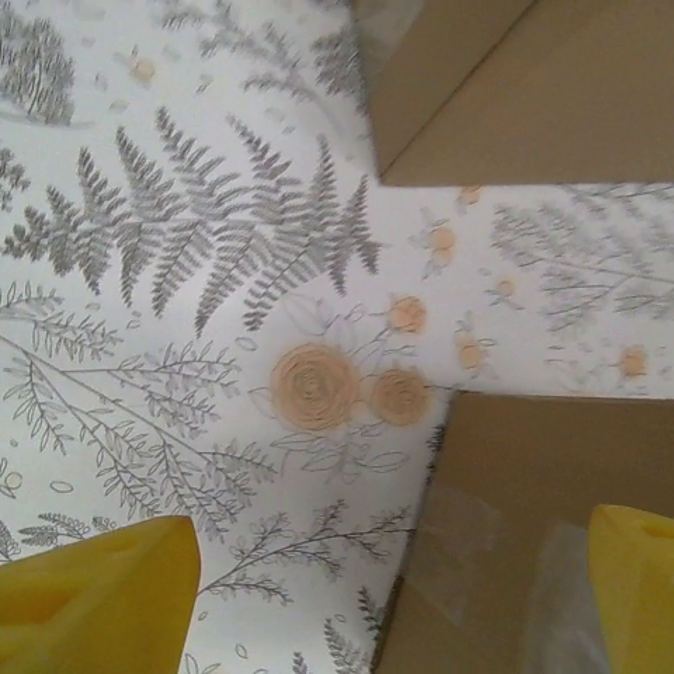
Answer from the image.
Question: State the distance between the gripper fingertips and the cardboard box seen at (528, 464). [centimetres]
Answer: About 11.0 centimetres

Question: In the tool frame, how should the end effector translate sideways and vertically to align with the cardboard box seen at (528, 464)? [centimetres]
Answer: Right: 5.1 centimetres, down: 5.1 centimetres

